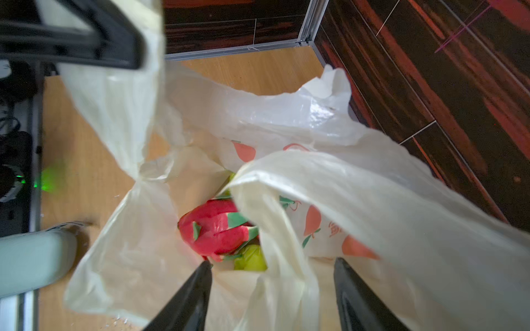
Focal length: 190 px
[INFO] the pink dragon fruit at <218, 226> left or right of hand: Left.
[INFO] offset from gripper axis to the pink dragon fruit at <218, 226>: 7.7cm left; 12.0cm down.
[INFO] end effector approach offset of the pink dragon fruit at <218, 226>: 15.1cm.
